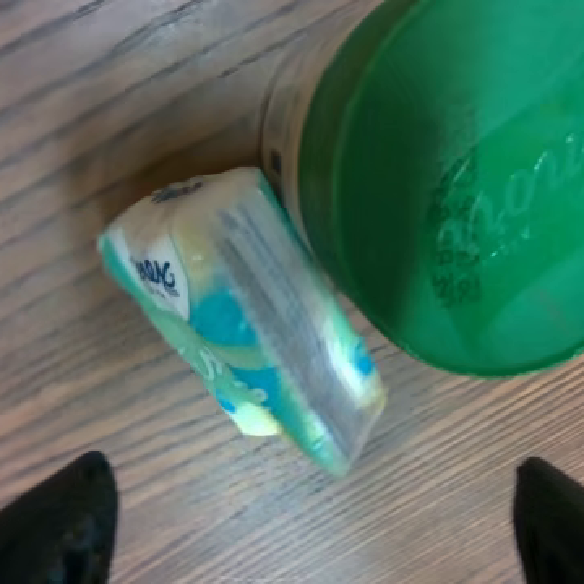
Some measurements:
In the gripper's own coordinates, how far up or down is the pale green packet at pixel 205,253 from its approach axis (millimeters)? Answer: Shift 35 millimeters up.
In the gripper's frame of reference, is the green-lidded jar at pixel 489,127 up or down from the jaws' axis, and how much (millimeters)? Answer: It's 61 millimeters up.
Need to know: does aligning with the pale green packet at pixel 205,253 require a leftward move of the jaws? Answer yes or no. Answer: yes
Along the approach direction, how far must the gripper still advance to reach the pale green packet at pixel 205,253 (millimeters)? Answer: 24 millimeters in the pointing direction.
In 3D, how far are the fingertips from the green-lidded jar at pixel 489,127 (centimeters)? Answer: Close to 7 centimeters.
